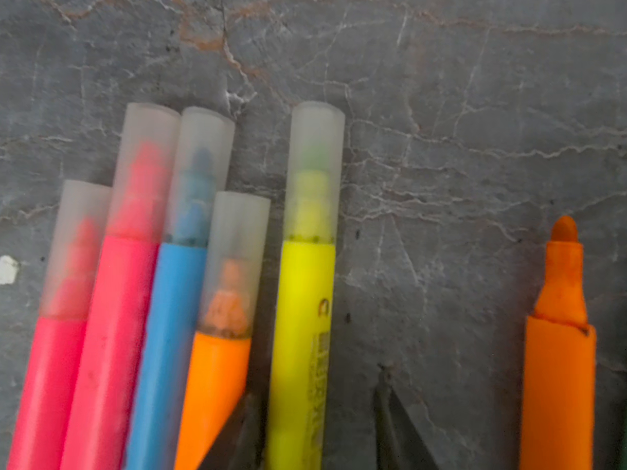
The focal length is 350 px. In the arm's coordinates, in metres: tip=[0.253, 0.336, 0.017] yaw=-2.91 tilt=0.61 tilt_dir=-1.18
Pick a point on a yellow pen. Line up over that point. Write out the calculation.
Yellow pen: at (304, 308)
Where the gripper would land: (310, 408)
Error right in the picture ≈ -0.001 m
Error up in the picture ≈ 0.026 m
Picture right, in the arm's axes = (cos(yaw), sin(yaw)) = (cos(-2.91), sin(-2.91)) = (-0.973, -0.230)
Picture up, in the arm's axes = (-sin(yaw), cos(yaw)) = (0.230, -0.973)
Move = error right × picture right + error up × picture up = -0.001 × (-0.973, -0.230) + 0.026 × (0.230, -0.973) = (0.007, -0.025) m
Goal = tip + move = (0.253, 0.336) + (0.007, -0.025) = (0.260, 0.311) m
Length of the move = √(0.007² + (-0.025)²) = 0.026 m
Lined up before moving (within 0.02 m)? 0.026 ≥ 0.02, so no
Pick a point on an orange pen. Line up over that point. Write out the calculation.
Orange pen: at (561, 338)
Where the gripper would land: (310, 408)
Error right in the picture ≈ 0.062 m
Error up in the picture ≈ 0.019 m
Picture right, in the arm's axes = (cos(yaw), sin(yaw)) = (cos(-2.91), sin(-2.91)) = (-0.973, -0.230)
Picture up, in the arm's axes = (-sin(yaw), cos(yaw)) = (0.230, -0.973)
Move = error right × picture right + error up × picture up = 0.062 × (-0.973, -0.230) + 0.019 × (0.230, -0.973) = (-0.056, -0.033) m
Goal = tip + move = (0.253, 0.336) + (-0.056, -0.033) = (0.197, 0.303) m
Length of the move = √((-0.056)² + (-0.033)²) = 0.065 m
Lined up before moving (within 0.02 m)? 0.065 ≥ 0.02, so no
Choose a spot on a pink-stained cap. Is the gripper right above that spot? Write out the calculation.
Pink-stained cap: at (84, 203)
Where the gripper would land: (310, 408)
Error right in the picture ≈ -0.062 m
Error up in the picture ≈ 0.052 m
Picture right, in the arm's axes = (cos(yaw), sin(yaw)) = (cos(-2.91), sin(-2.91)) = (-0.973, -0.230)
Picture up, in the arm's axes = (-sin(yaw), cos(yaw)) = (0.230, -0.973)
Move = error right × picture right + error up × picture up = -0.062 × (-0.973, -0.230) + 0.052 × (0.230, -0.973) = (0.072, -0.036) m
Goal = tip + move = (0.253, 0.336) + (0.072, -0.036) = (0.325, 0.300) m
Length of the move = √(0.072² + (-0.036)²) = 0.080 m
Lined up (within 0.02 m)? 0.080 ≥ 0.02, so no
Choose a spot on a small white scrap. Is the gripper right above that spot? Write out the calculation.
Small white scrap: at (5, 271)
Where the gripper would land: (310, 408)
Error right in the picture ≈ -0.097 m
Error up in the picture ≈ 0.033 m
Picture right, in the arm's axes = (cos(yaw), sin(yaw)) = (cos(-2.91), sin(-2.91)) = (-0.973, -0.230)
Picture up, in the arm's axes = (-sin(yaw), cos(yaw)) = (0.230, -0.973)
Move = error right × picture right + error up × picture up = -0.097 × (-0.973, -0.230) + 0.033 × (0.230, -0.973) = (0.102, -0.010) m
Goal = tip + move = (0.253, 0.336) + (0.102, -0.010) = (0.355, 0.326) m
Length of the move = √(0.102² + (-0.010)²) = 0.102 m
Lined up (within 0.02 m)? 0.102 ≥ 0.02, so no
